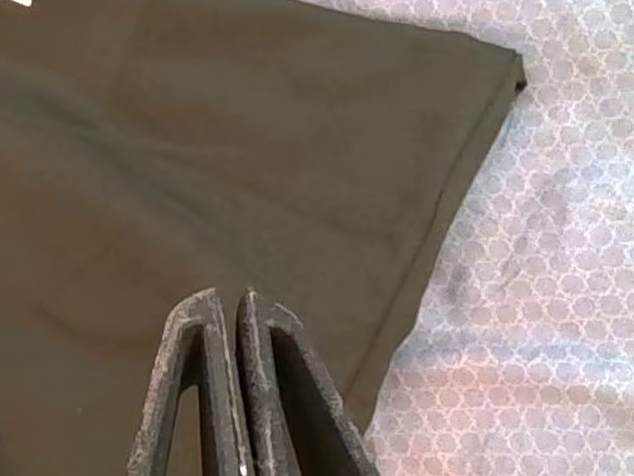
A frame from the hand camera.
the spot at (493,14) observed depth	0.30 meters.
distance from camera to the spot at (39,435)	0.29 meters.
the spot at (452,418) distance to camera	0.28 meters.
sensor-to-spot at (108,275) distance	0.29 meters.
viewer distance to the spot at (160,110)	0.31 meters.
